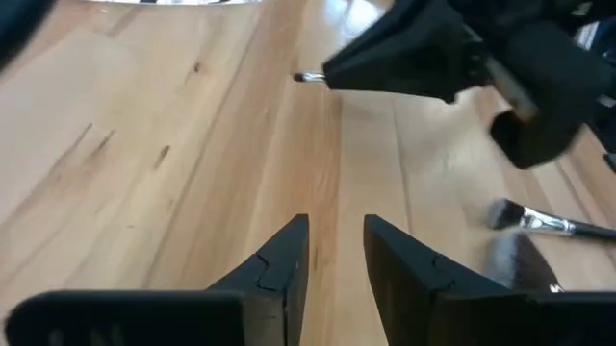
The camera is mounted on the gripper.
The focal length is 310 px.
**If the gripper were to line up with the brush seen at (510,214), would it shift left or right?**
right

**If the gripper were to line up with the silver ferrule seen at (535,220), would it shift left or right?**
right

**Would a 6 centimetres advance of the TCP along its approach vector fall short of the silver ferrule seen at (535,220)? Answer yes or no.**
yes

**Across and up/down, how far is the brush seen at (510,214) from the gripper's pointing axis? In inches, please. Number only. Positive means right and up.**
(4.7, -1.5)

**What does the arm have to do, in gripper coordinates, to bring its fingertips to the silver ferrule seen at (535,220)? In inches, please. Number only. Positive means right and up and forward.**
(5.7, -1.8, 3.6)

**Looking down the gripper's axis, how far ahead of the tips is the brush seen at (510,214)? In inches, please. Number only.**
3.3

